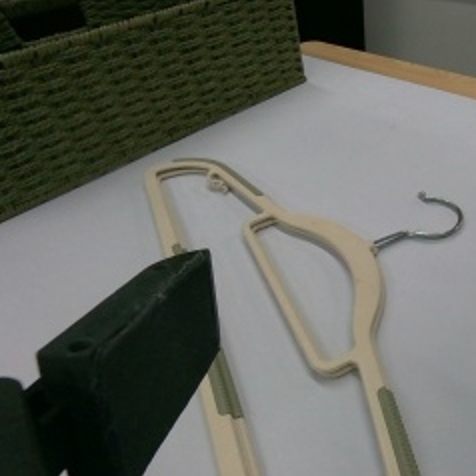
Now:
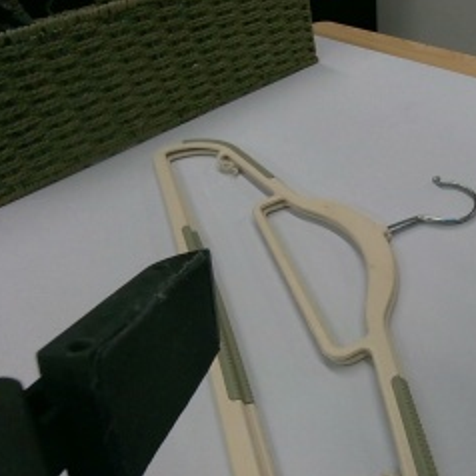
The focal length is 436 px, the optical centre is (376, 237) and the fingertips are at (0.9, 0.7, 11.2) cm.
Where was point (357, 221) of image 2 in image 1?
[343, 236]
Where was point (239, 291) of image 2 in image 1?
[228, 307]
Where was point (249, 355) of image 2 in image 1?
[238, 370]
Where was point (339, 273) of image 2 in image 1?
[326, 287]
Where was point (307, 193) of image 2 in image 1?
[294, 209]
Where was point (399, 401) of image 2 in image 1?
[384, 412]
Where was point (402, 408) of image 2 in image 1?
[388, 419]
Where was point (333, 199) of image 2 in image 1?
[320, 215]
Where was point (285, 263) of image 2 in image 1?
[273, 278]
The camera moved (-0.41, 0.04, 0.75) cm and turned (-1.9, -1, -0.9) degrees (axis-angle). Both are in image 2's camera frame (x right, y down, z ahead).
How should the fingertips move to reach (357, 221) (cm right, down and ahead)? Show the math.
In image 1: (343, 236)
Lens distortion: small
Corrected for the turn = (343, 236) rotated by (1.9, 1, 0.9) degrees = (351, 221)
Shift in x = 351 - 357 = -6 px, too small to triangulate
Depth by eye ≈ 31.1 cm
Right of the camera = (x - centre x) × depth / focal length = (357 - 376) × 31.1 / 436 = -1.4 cm
Down from the camera = (y - centre y) × depth / focal length = (221 - 237) × 31.1 / 436 = -1.1 cm
Offset = (right, down, depth) - fingertips = (-1.4, -1.1, 31.1) - (0.9, 0.7, 11.2) = (-2.3, -1.8, 19.9) cm
Would closing now pinch that exact spot? no
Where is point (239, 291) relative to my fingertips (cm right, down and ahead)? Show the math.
In image 1: (228, 307)
Lens distortion: small
Corrected for the turn = (228, 307) rotated by (1.9, 1, 0.9) degrees = (236, 290)
Shift in x = 236 - 239 = -3 px, too small to triangulate
Depth by eye ≈ 27.7 cm
Right of the camera = (x - centre x) × depth / focal length = (239 - 376) × 27.7 / 436 = -8.7 cm
Down from the camera = (y - centre y) × depth / focal length = (291 - 237) × 27.7 / 436 = 3.4 cm
Offset = (right, down, depth) - fingertips = (-8.7, 3.4, 27.7) - (0.9, 0.7, 11.2) = (-9.6, 2.7, 16.5) cm
Would closing now pinch that exact spot? no
